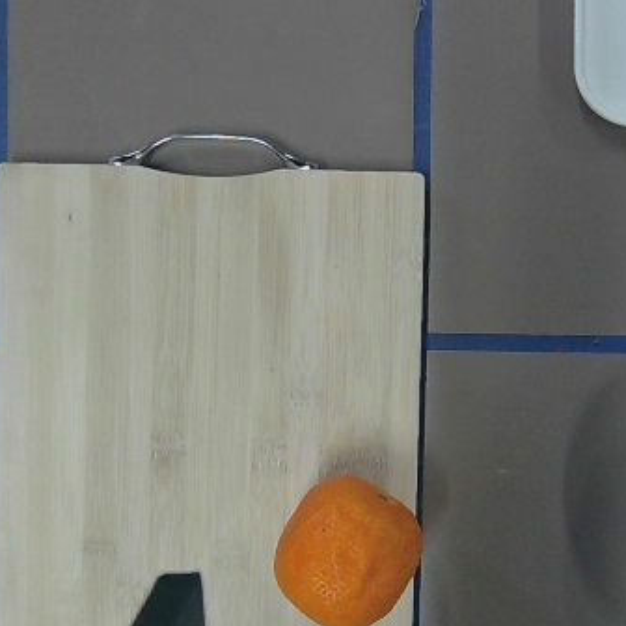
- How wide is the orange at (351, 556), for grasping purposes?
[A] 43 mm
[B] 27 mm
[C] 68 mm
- [C]
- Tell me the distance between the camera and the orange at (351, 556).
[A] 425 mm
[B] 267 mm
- [A]
